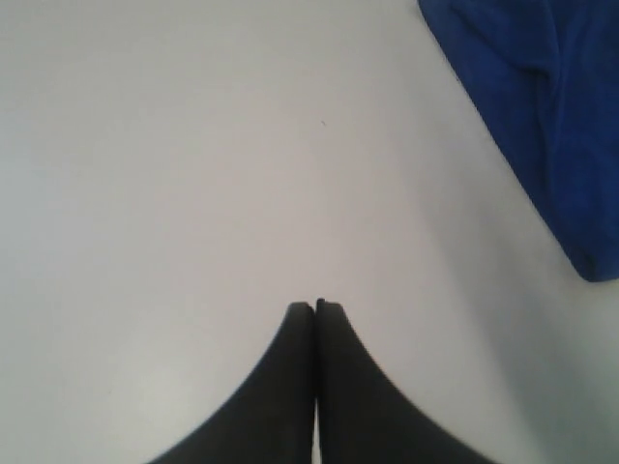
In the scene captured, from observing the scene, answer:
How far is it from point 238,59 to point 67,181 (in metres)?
0.198

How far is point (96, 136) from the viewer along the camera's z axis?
45.1 centimetres

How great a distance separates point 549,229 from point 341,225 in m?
0.163

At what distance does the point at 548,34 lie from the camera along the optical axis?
0.424 meters

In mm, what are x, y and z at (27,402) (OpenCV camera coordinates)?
(-207, 142, 355)

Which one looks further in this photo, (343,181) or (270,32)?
(270,32)

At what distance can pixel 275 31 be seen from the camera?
490mm

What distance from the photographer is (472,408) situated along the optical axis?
0.329 metres

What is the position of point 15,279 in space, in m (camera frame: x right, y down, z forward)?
(-0.241, 0.057, 0.397)

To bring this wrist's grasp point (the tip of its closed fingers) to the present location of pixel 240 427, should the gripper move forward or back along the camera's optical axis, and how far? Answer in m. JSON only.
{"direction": "back", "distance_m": 0.053}

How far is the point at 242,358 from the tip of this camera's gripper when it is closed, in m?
0.254

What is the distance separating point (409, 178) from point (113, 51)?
329 mm

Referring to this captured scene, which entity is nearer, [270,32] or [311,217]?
[311,217]

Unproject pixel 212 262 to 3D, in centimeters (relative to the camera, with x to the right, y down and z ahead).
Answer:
(-7.8, 4.2, 39.0)

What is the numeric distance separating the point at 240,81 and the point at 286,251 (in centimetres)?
18.4

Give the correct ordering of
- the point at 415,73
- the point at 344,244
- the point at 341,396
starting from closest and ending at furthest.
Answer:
the point at 341,396
the point at 344,244
the point at 415,73

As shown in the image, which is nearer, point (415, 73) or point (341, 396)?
point (341, 396)

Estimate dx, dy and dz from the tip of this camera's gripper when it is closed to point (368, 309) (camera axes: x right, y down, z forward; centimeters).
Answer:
(4.4, 4.4, 24.4)

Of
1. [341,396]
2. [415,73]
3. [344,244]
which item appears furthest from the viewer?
[415,73]

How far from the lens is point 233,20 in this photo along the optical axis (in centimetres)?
50.0

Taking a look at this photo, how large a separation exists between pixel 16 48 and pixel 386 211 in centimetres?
42.1

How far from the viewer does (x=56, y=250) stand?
1.328 ft

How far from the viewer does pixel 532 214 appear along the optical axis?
38.6 centimetres

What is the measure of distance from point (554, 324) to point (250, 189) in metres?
0.259

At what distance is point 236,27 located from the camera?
0.496 m

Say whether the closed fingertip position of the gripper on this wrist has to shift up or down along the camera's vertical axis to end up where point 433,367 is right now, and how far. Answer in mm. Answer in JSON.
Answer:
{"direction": "down", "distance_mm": 81}

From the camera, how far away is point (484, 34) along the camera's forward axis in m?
0.445
